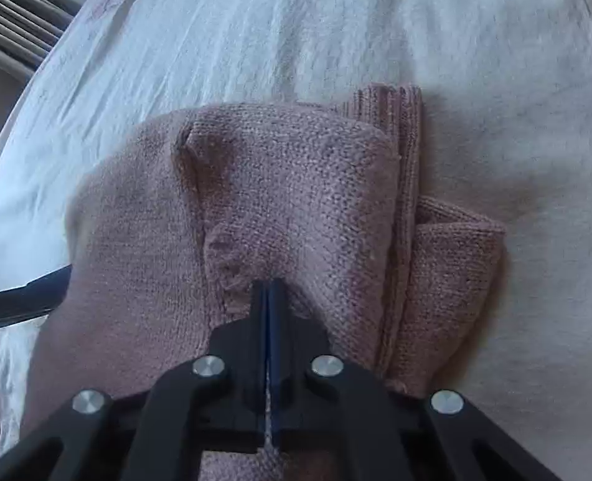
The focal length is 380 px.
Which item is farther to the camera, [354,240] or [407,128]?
[407,128]

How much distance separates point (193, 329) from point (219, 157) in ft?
0.207

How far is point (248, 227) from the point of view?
12.7 cm

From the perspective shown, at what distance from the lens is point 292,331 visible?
0.095m

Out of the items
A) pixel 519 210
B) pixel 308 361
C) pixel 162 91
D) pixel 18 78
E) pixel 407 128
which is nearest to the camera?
pixel 308 361

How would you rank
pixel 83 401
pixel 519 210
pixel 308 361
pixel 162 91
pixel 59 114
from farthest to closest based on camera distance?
1. pixel 59 114
2. pixel 162 91
3. pixel 519 210
4. pixel 308 361
5. pixel 83 401

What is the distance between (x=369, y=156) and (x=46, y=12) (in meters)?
1.479

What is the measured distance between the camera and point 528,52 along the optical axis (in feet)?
0.362

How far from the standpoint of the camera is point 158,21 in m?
0.349

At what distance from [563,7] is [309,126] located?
121 mm

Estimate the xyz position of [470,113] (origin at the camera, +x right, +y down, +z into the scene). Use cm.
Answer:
(6.4, -4.4, 12.2)

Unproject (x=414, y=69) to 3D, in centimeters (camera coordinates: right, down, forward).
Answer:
(5.0, -6.8, 13.9)

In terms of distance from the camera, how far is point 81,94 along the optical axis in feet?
1.349

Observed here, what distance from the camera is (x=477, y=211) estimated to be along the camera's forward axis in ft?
0.379

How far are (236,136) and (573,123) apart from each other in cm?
11.8

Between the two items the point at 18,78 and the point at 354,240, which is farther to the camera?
the point at 18,78

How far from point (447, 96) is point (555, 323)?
8.9 centimetres

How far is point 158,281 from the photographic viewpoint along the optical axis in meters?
0.144

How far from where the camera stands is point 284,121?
120 millimetres

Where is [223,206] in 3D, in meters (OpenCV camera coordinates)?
(-0.026, -0.012, 0.134)

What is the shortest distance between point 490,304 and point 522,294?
0.035 feet

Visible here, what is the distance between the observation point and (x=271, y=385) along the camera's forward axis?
0.078 meters

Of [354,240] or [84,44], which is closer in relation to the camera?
[354,240]
